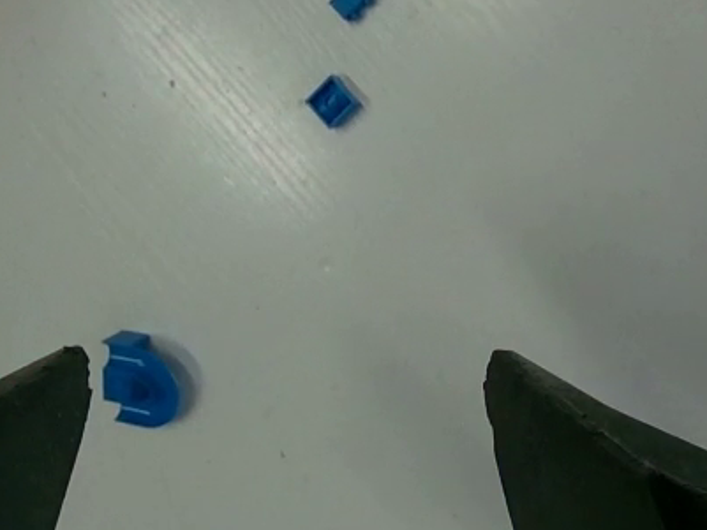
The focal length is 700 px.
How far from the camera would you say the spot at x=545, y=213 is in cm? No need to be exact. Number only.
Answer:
28
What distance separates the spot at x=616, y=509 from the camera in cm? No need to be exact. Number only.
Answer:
9
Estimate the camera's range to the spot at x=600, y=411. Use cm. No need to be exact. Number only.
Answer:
11
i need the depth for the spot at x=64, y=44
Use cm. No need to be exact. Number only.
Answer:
32
